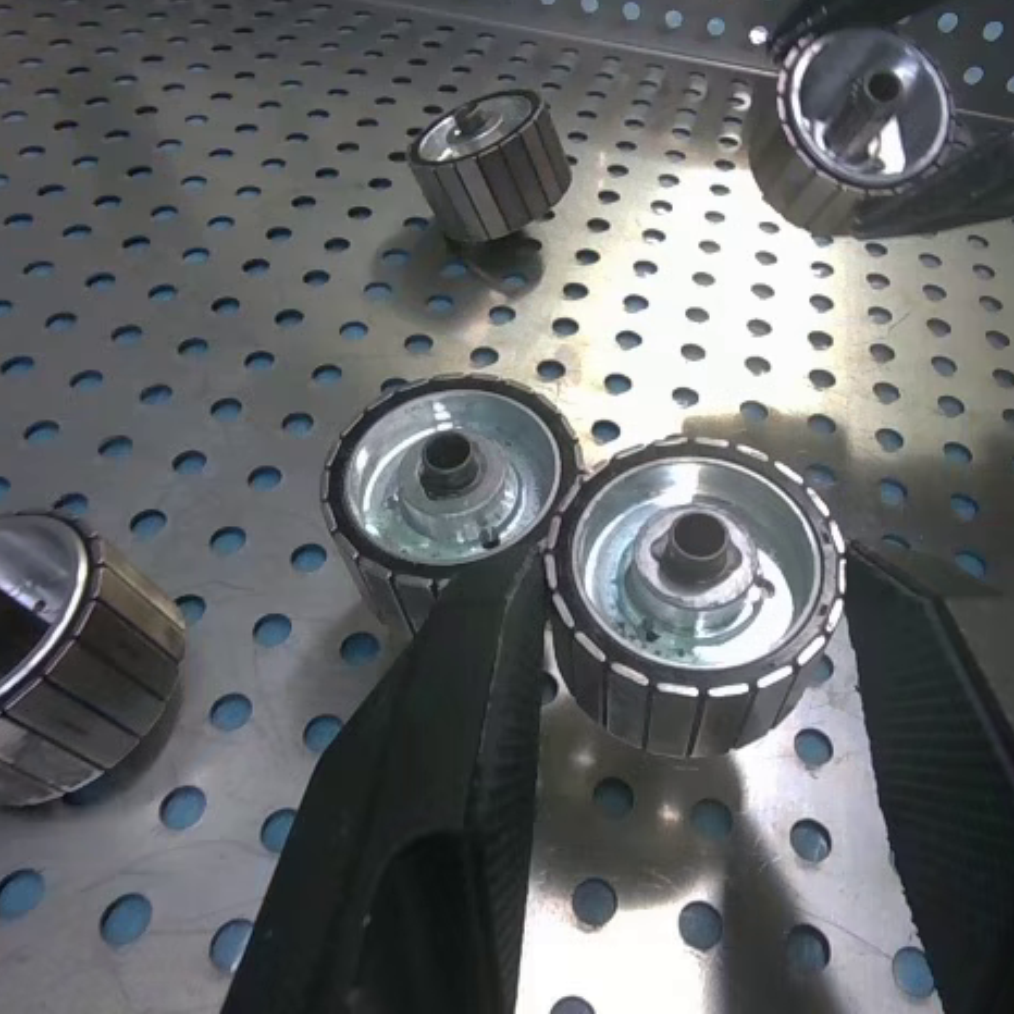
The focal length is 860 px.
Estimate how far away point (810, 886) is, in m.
0.118
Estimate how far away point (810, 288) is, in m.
0.214
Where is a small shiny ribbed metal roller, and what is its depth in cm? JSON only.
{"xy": [488, 164], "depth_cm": 19.2}
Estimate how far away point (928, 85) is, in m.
0.158
